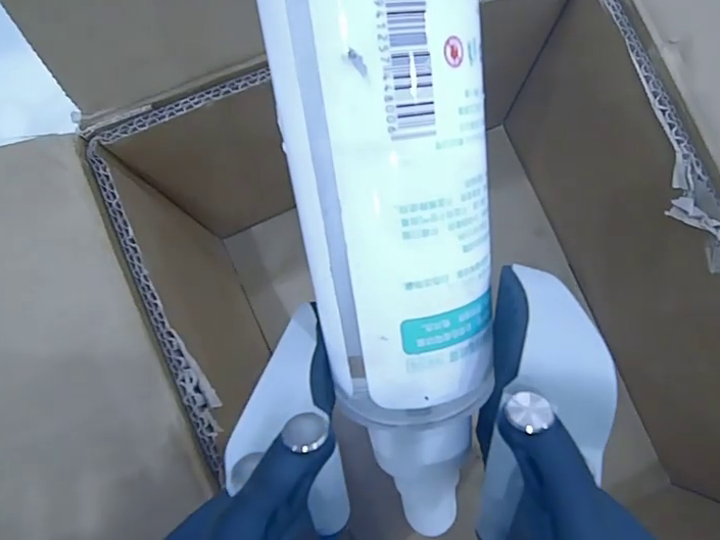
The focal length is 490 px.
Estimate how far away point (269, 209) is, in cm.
32.0
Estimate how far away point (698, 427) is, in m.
0.279
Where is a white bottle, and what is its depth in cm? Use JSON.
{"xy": [385, 154], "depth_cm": 8.3}
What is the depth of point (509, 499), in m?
0.084
